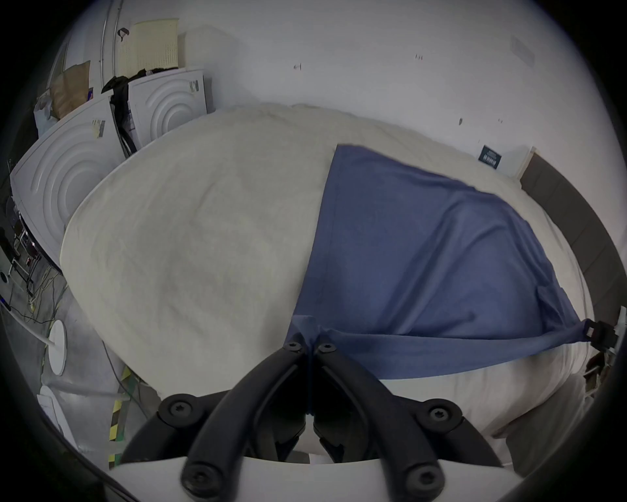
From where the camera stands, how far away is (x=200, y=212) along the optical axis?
0.744ft

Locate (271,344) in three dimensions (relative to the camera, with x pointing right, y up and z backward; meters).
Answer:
(-0.035, -0.077, -0.139)

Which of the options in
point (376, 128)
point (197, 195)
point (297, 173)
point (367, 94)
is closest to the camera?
point (197, 195)

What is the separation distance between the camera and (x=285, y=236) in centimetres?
21.0

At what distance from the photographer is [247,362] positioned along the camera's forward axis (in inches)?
5.04

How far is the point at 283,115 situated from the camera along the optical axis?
0.58m

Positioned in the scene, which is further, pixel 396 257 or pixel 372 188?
pixel 372 188

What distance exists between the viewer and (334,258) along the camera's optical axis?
0.20 metres

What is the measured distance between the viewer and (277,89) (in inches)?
32.50

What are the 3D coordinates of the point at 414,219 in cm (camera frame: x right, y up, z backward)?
(14.8, 4.8, -24.4)

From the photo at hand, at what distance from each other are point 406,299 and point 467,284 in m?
0.10

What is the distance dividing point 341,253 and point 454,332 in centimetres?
15.6

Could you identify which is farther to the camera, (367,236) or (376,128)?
(376,128)

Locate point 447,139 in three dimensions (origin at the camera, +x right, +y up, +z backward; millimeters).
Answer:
(799, 671, -787)

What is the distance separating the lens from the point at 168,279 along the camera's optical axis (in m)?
0.16

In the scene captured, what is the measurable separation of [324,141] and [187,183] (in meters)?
0.32

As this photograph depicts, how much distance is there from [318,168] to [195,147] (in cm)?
35.1

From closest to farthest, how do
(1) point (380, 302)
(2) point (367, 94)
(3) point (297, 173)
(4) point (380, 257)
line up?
(1) point (380, 302) → (4) point (380, 257) → (3) point (297, 173) → (2) point (367, 94)

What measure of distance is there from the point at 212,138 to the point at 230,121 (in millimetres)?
197

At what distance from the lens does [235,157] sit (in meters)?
0.33

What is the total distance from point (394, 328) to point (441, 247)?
0.449 ft

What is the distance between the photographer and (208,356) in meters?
0.13

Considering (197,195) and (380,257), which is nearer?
(380,257)
